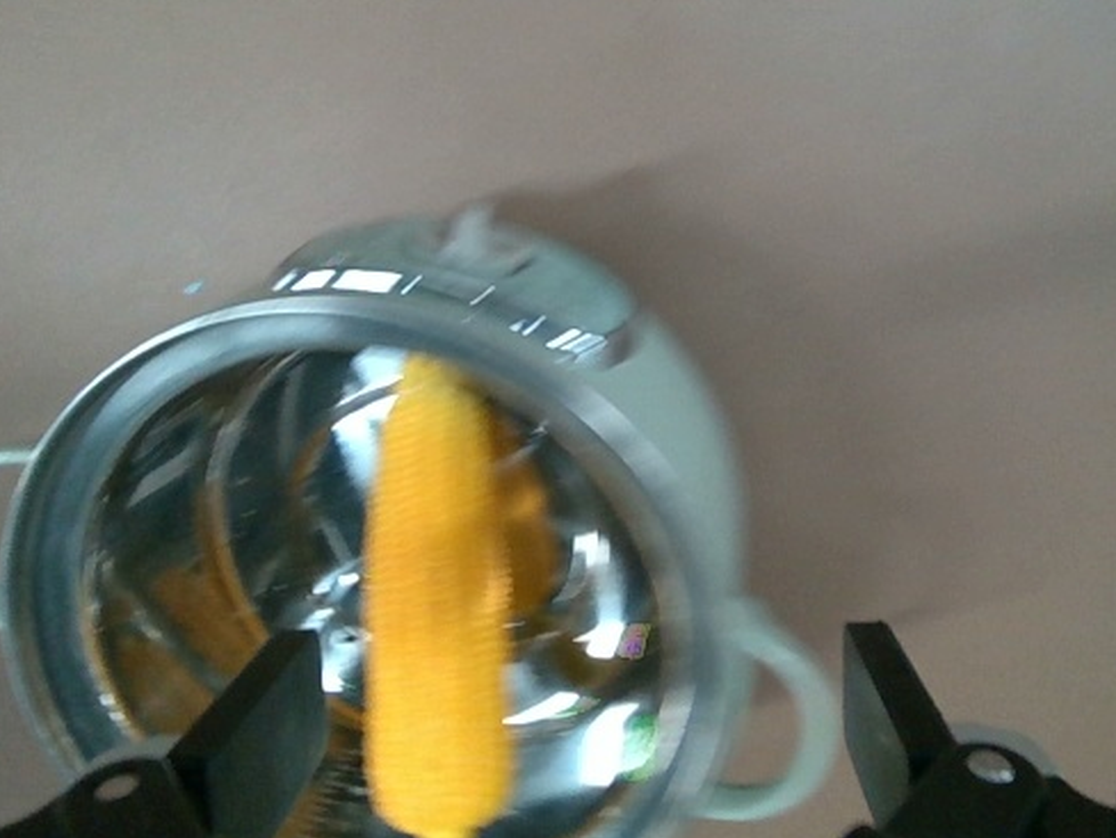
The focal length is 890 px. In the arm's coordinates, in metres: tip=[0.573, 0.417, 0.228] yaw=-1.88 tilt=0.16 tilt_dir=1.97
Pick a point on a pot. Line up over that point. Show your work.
Pot: pixel (644, 450)
Going straight down, the gripper lands at: (644, 453)
Gap right in the image ~ 0.001 m
Gap up in the image ~ 0.001 m
Image right, in the arm's axes = (cos(yaw), sin(yaw)) = (cos(-1.88), sin(-1.88)) = (-0.304, -0.953)
Image up, in the arm's axes = (-sin(yaw), cos(yaw)) = (0.953, -0.304)
Move = gap right * image right + gap up * image up = 0.001 * (-0.304, -0.953) + 0.001 * (0.953, -0.304) = (0.001, -0.001) m
Target = tip + move = (0.573, 0.417) + (0.001, -0.001) = (0.574, 0.416) m
Length of the move = sqrt(0.001**2 + (-0.001)**2) = 0.001 m
Lined up already (within 0.02 m)? 0.001 < 0.02, so yes
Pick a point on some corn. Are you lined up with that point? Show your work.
Corn: pixel (437, 608)
Going straight down, the gripper lands at: (644, 453)
Gap right in the image ~ -0.074 m
Gap up in the image ~ -0.068 m
Image right, in the arm's axes = (cos(yaw), sin(yaw)) = (cos(-1.88), sin(-1.88)) = (-0.304, -0.953)
Image up, in the arm's axes = (-sin(yaw), cos(yaw)) = (0.953, -0.304)
Move = gap right * image right + gap up * image up = -0.074 * (-0.304, -0.953) + (-0.068) * (0.953, -0.304) = (-0.042, 0.091) m
Target = tip + move = (0.573, 0.417) + (-0.042, 0.091) = (0.531, 0.508) m
Length of the move = sqrt((-0.042)**2 + 0.091**2) = 0.100 m
Lined up (within 0.02 m)? 0.100 >= 0.02, so no
